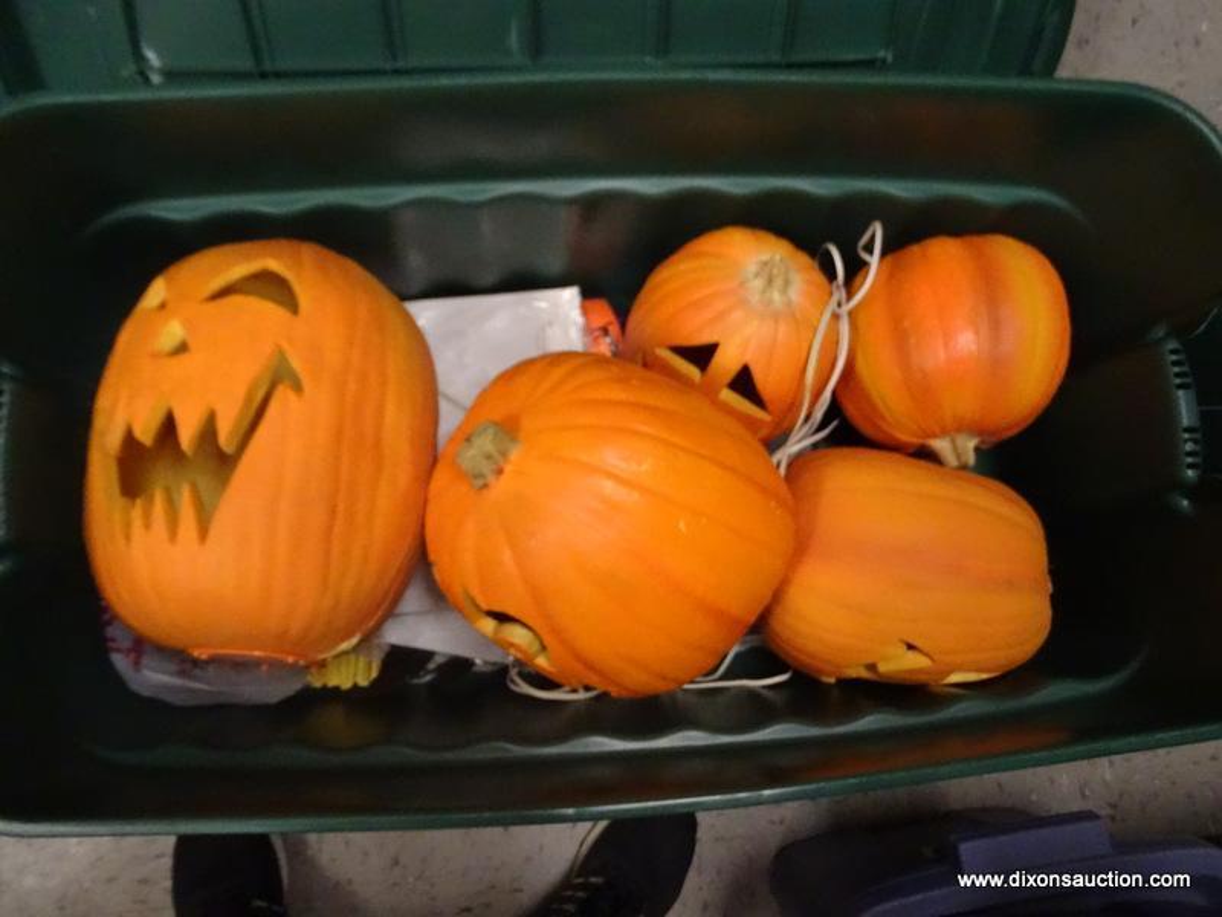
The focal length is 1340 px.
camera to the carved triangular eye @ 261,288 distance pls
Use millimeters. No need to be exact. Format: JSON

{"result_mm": 997}

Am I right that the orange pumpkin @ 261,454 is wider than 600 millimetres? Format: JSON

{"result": false}

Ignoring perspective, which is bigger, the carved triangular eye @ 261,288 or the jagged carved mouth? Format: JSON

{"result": "jagged carved mouth"}

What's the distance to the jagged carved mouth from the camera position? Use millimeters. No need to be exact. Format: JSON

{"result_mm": 965}

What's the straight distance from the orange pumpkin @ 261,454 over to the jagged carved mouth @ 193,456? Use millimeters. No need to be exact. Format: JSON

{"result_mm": 63}

